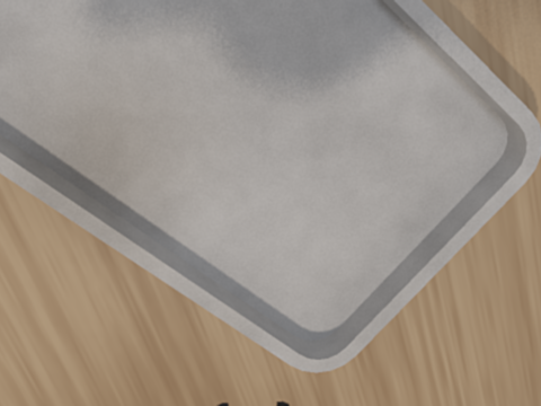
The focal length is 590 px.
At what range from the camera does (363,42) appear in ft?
0.76

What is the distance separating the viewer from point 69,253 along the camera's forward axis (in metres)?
0.25

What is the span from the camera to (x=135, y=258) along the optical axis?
235mm

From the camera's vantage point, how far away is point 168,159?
238mm

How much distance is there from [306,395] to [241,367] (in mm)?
37

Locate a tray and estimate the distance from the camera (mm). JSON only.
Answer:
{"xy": [241, 146], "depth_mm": 240}

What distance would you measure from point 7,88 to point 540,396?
0.30 m

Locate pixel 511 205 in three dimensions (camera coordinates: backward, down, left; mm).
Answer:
(-271, 1, -109)

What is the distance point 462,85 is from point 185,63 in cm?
11.3

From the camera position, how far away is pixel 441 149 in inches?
9.96

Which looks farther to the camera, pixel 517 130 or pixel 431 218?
pixel 431 218

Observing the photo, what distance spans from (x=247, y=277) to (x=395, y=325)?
78mm

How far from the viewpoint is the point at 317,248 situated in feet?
0.86

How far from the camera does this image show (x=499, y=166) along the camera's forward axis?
0.838 ft

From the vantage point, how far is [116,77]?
224 mm

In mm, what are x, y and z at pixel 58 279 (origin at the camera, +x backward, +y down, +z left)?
(-253, 33, 92)
